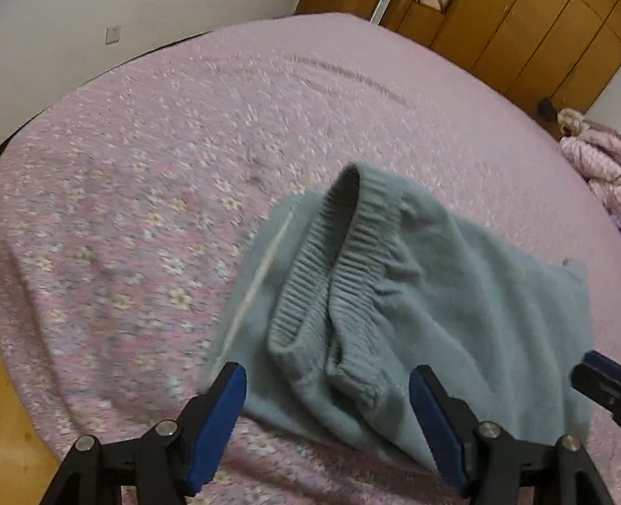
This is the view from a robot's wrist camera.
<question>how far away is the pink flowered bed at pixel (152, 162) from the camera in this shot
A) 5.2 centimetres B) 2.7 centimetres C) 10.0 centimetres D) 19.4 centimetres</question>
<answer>D) 19.4 centimetres</answer>
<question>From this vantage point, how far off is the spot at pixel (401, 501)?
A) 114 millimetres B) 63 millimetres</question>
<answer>A) 114 millimetres</answer>
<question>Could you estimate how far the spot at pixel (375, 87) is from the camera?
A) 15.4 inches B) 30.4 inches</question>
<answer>A) 15.4 inches</answer>
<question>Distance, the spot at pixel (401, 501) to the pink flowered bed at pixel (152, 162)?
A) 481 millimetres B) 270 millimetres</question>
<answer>B) 270 millimetres</answer>
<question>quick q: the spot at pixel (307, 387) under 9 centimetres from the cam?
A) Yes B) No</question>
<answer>B) No</answer>
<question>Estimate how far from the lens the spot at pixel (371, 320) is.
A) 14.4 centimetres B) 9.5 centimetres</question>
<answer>A) 14.4 centimetres</answer>
